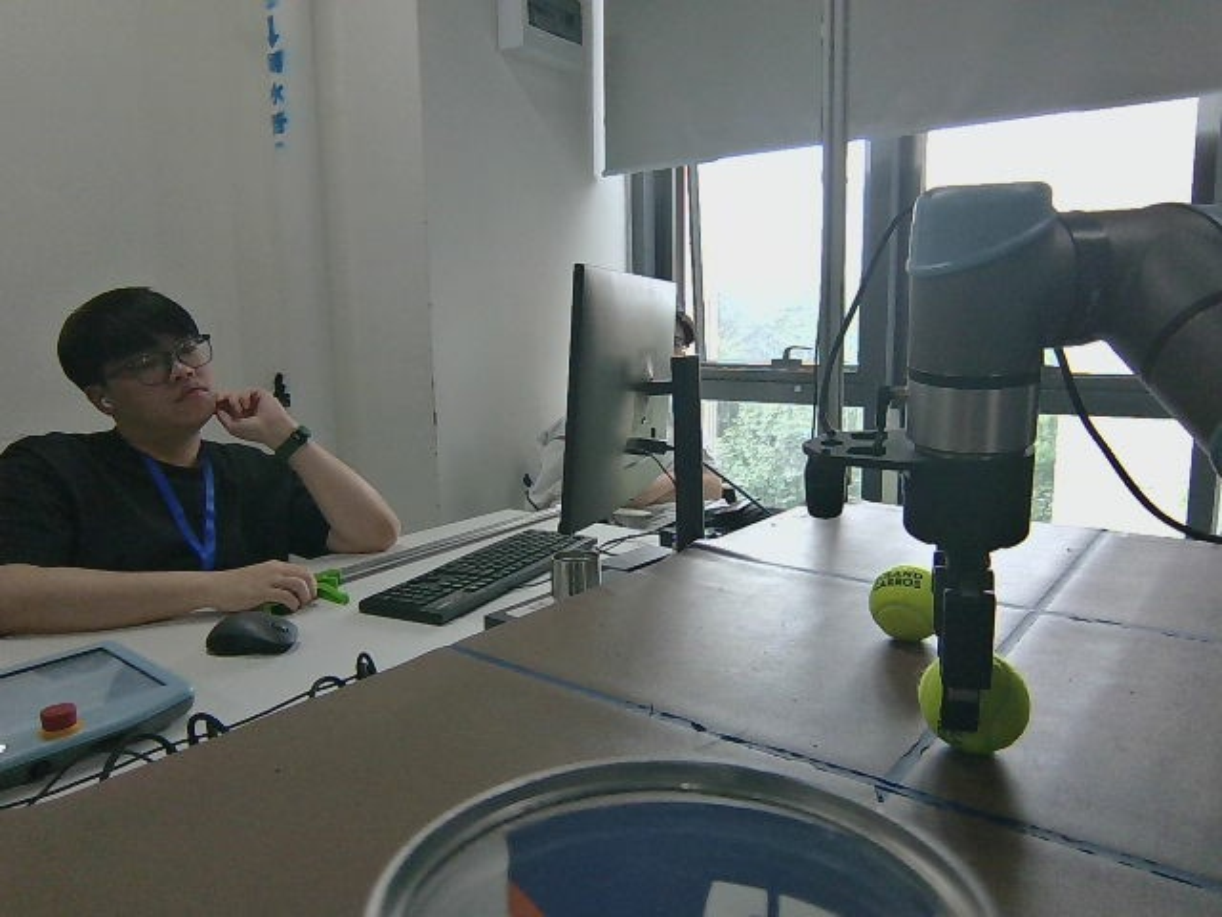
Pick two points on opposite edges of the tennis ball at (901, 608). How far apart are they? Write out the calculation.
True span ≈ 6.2 cm
Edge pixels: (901, 566), (901, 639)
Span in the image = 639 − 566 = 73 px
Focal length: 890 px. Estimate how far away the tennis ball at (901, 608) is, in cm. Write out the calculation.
Distance = focal length × true span / span in the image = 890 × 6.2 / 73 = 75.6 cm
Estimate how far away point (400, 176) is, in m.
2.303
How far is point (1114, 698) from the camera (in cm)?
66.0
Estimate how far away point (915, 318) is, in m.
0.503
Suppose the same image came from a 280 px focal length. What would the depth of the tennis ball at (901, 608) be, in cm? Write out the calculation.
Distance = focal length × true span / span in the image = 280 × 6.2 / 73 = 23.8 cm
